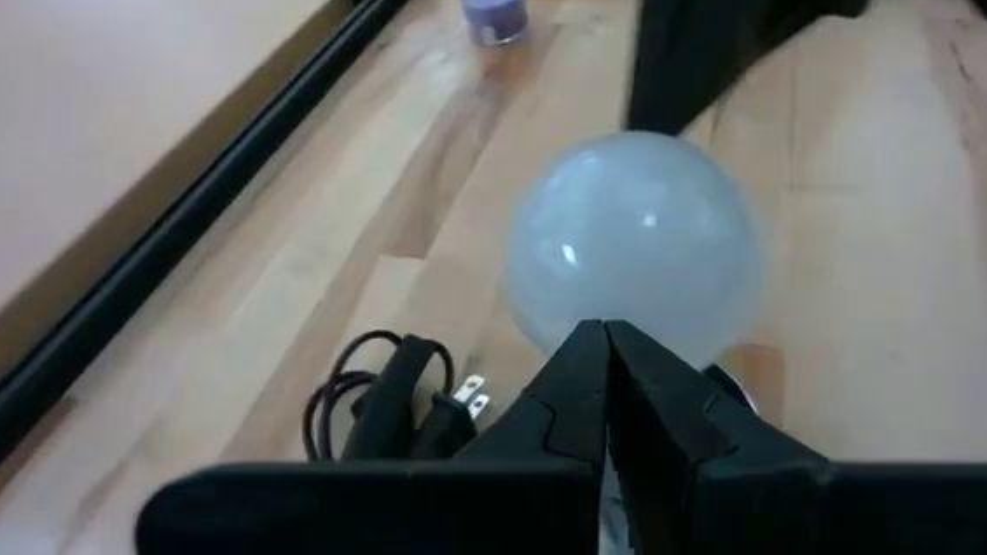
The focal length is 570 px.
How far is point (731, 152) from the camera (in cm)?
33.0
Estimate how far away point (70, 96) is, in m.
0.462
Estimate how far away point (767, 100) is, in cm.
35.8
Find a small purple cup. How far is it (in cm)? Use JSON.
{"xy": [495, 0], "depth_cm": 42.5}
